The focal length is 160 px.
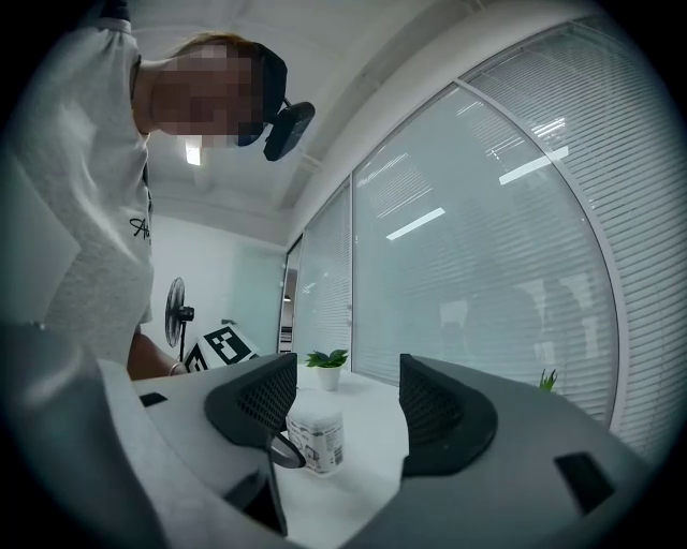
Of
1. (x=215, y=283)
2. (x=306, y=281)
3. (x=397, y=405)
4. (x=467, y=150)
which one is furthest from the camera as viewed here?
(x=215, y=283)

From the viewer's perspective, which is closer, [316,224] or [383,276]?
[383,276]

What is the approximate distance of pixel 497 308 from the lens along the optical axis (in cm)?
38.2

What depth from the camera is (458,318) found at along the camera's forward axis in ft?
1.570

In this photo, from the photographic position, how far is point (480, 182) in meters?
0.456

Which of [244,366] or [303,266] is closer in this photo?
[244,366]

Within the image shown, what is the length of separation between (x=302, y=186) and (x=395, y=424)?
3248 mm

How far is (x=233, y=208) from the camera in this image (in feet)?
8.164

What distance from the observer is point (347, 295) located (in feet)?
3.311

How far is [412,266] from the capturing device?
2.216 ft

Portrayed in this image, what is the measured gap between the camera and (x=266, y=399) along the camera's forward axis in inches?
2.51

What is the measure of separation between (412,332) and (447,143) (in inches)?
35.38

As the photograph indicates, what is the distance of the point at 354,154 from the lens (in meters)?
1.322

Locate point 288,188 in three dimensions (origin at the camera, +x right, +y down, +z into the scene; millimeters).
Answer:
(-1008, -1525, 2528)

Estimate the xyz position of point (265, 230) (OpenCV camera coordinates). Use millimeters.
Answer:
(-1469, -841, 2724)

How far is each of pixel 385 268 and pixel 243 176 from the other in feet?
9.779

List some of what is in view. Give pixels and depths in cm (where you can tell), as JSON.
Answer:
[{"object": "container", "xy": [317, 434]}, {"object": "plant", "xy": [325, 365], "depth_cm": 57.1}]

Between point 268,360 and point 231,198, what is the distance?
3.533 m
